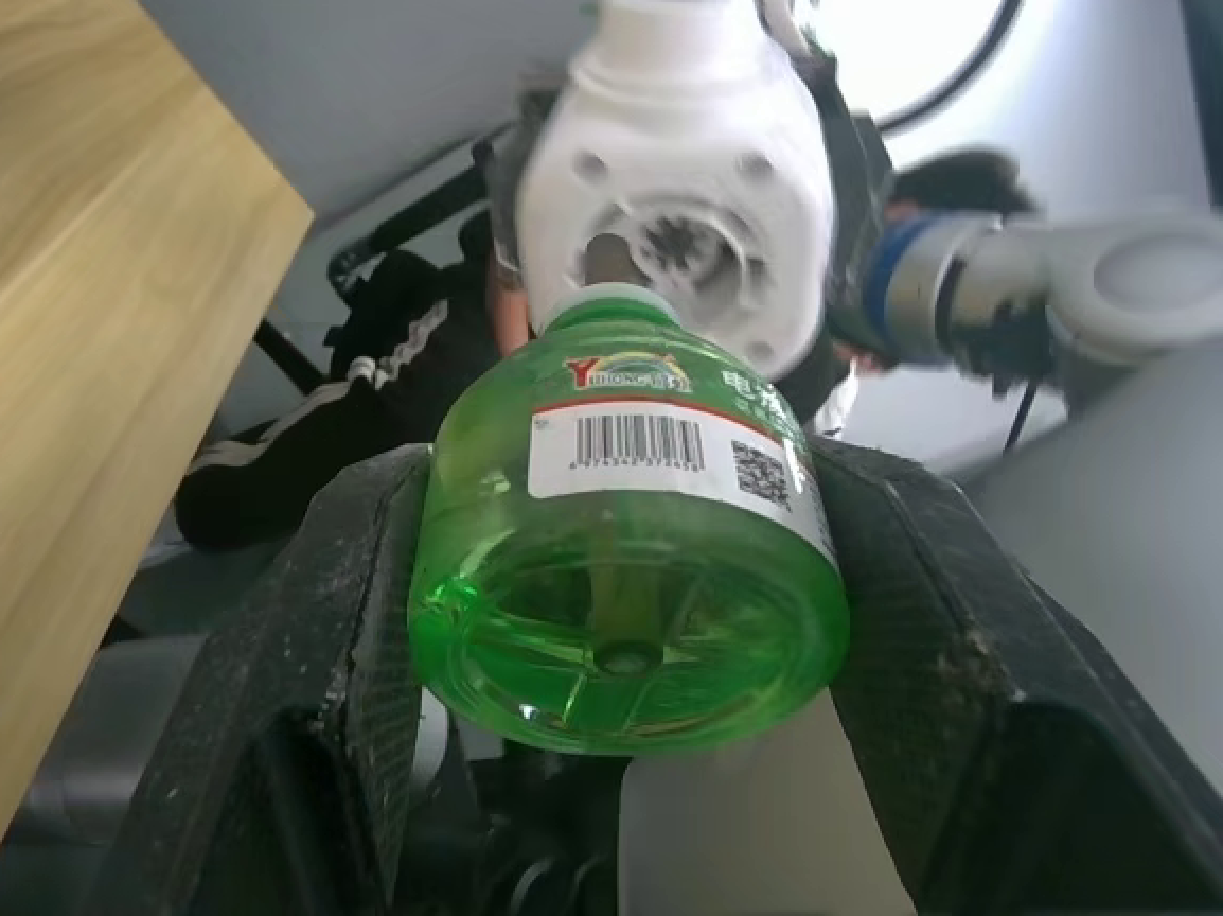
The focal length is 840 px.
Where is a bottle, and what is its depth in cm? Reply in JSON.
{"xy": [626, 582], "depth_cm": 7.3}
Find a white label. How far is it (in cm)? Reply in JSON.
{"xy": [598, 444], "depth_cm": 7.5}
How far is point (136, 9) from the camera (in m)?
0.49
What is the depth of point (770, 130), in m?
0.12
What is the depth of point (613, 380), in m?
0.08
